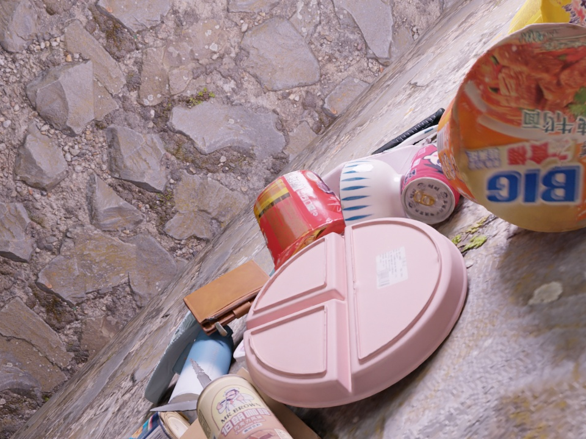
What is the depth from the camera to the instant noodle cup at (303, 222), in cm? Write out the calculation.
Opposite edges: (264, 239), (339, 198)
Real span across the line of sight: about 11.8 cm
Apparent span = sqrt((339 - 264)^2 + (239 - 198)^2) = 85 px
Focal length: about 560 px
Depth = focal length * real span / apparent span = 560 * 11.8 / 85 = 77.7 cm
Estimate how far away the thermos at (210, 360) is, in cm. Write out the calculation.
Opposite edges: (228, 325), (186, 417)
Real span across the line of sight: about 14.1 cm
Apparent span = sqrt((228 - 186)^2 + (417 - 325)^2) = 101 px
Depth = focal length * real span / apparent span = 560 * 14.1 / 101 = 78.2 cm
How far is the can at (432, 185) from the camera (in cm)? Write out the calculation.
Opposite edges: (414, 155), (445, 220)
Real span across the line of sight: about 8.5 cm
Apparent span = sqrt((445 - 414)^2 + (220 - 155)^2) = 72 px
Depth = focal length * real span / apparent span = 560 * 8.5 / 72 = 66.1 cm
